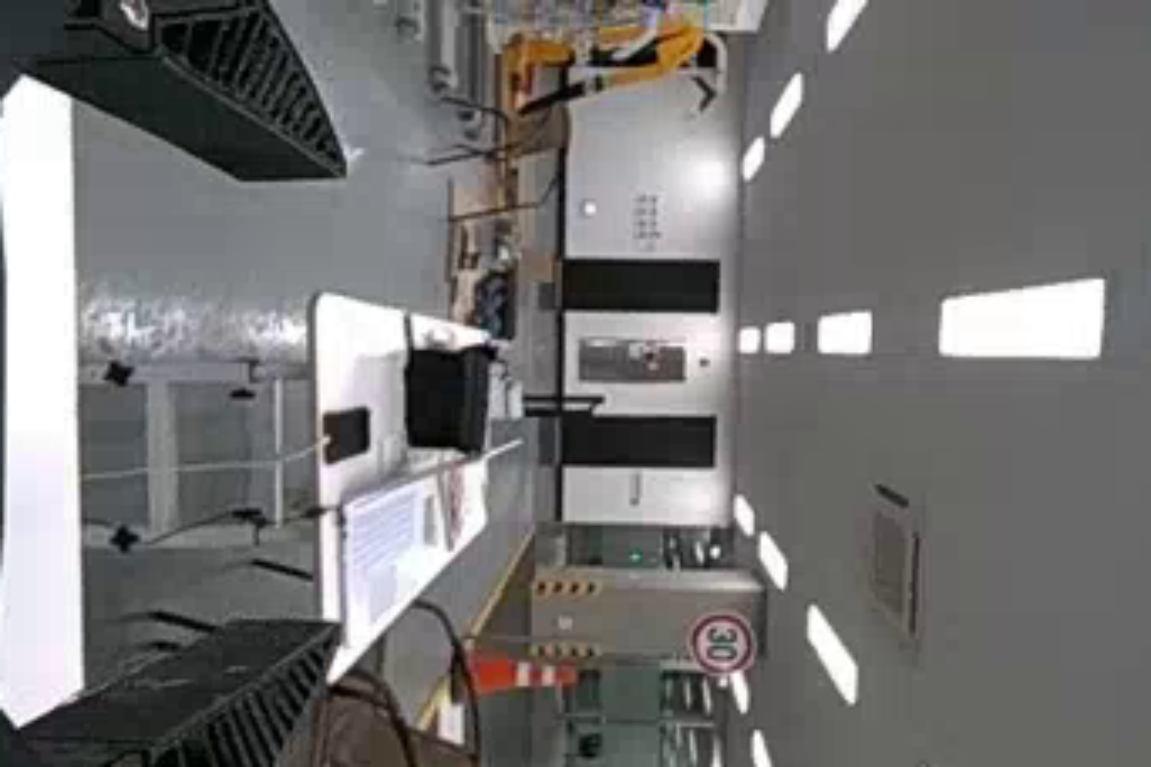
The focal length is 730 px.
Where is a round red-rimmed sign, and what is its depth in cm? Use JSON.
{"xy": [721, 634], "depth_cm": 528.4}
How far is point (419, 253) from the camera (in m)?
3.808
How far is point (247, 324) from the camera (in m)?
2.180
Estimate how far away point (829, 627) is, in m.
5.404
